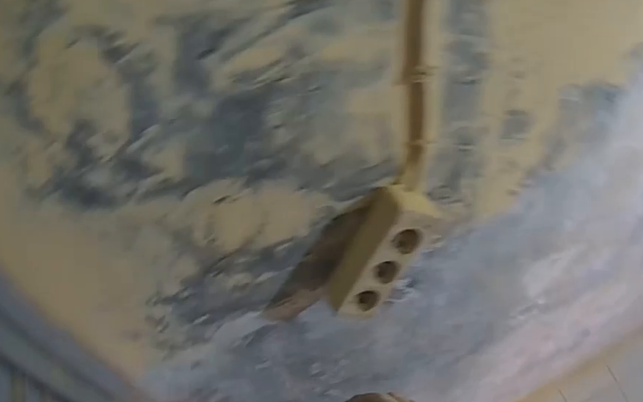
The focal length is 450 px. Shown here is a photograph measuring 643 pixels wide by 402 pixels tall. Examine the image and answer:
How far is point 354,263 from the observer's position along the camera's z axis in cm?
46.9

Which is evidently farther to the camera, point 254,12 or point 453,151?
point 453,151

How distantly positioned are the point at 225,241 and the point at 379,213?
0.157 meters

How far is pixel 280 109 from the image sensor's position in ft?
1.164

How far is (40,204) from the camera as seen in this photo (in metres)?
0.335

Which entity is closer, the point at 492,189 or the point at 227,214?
the point at 227,214

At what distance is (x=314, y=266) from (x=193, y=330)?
0.586 ft

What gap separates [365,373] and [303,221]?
19.80 inches

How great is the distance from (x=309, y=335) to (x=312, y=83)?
0.409m

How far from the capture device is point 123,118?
31.4 cm

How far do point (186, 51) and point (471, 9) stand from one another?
0.743 feet

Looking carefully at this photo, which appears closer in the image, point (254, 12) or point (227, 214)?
point (254, 12)

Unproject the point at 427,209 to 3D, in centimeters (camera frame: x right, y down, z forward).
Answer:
(10.3, 0.8, 43.4)

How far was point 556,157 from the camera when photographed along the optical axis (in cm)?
53.1

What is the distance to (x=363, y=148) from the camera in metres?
0.416

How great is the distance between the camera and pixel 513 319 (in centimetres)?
91.9

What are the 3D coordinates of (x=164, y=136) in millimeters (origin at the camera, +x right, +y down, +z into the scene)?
(-123, -51, 337)

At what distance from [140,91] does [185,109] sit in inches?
1.53

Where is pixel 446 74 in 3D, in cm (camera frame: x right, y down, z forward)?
(10.8, -11.4, 37.9)

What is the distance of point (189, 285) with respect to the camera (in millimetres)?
477

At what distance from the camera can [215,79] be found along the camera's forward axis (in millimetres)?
320

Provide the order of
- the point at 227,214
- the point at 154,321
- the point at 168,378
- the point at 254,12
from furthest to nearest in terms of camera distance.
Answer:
the point at 168,378
the point at 154,321
the point at 227,214
the point at 254,12

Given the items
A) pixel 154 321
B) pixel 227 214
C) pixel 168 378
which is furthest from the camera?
pixel 168 378
